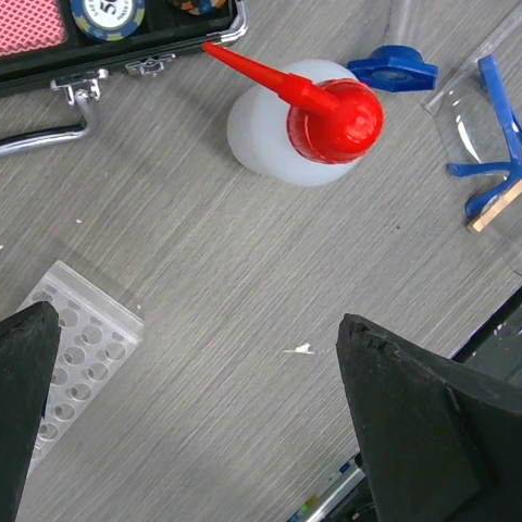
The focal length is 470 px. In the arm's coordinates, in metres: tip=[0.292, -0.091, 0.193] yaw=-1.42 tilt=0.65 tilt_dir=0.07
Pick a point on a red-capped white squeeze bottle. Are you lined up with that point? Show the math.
Red-capped white squeeze bottle: at (303, 125)
Going straight down, the gripper lands at: (184, 231)
Offset right in the picture ≈ 0.045 m
Offset up in the picture ≈ 0.063 m
Picture right, in the arm's axes = (cos(yaw), sin(yaw)) = (cos(-1.42), sin(-1.42)) = (0.150, -0.989)
Picture up, in the arm's axes = (-sin(yaw), cos(yaw)) = (0.989, 0.150)
Move = offset right × picture right + offset up × picture up = 0.045 × (0.150, -0.989) + 0.063 × (0.989, 0.150) = (0.069, -0.035) m
Goal = tip + move = (0.292, -0.091) + (0.069, -0.035) = (0.361, -0.126) m
Length of the move = √(0.069² + (-0.035)²) = 0.077 m
Lined up (within 0.02 m)? 0.077 ≥ 0.02, so no
